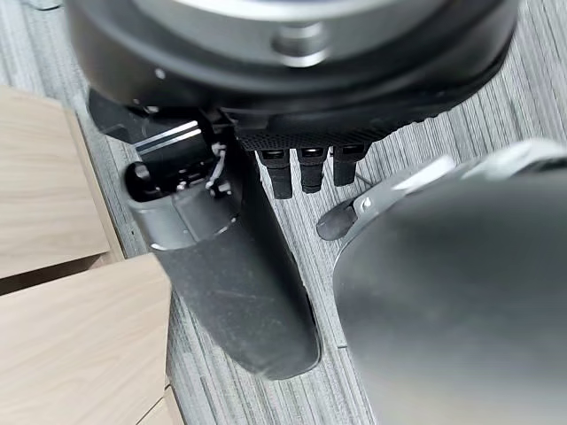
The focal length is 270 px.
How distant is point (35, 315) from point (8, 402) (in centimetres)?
12.3

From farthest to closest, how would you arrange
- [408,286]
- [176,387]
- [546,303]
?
1. [176,387]
2. [408,286]
3. [546,303]

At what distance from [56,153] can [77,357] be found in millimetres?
481

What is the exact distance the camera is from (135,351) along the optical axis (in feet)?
2.010

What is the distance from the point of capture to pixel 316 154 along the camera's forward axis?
0.370 feet

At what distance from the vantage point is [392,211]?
155mm

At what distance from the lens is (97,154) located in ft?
2.418

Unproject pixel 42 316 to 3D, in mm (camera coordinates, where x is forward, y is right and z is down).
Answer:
(433, -389, 154)

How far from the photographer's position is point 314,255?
2.065 ft

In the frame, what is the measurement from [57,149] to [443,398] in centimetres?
86.5

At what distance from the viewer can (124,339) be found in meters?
0.587

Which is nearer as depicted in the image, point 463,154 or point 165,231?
point 165,231

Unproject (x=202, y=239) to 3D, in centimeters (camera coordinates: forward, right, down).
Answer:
(6.3, -1.9, 0.4)

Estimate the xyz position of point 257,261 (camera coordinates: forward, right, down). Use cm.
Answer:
(7.2, -0.7, 1.1)

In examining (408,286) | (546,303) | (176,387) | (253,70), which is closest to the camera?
(253,70)

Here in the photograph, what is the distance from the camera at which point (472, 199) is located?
4.42 inches

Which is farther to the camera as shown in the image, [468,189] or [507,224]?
[468,189]

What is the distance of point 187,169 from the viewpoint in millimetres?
64

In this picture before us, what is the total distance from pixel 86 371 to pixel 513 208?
0.670 metres

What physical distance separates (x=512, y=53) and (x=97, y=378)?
1017mm

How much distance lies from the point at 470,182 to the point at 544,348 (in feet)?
0.242

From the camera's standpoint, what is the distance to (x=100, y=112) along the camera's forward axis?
0.059 metres

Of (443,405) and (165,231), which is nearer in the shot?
(165,231)
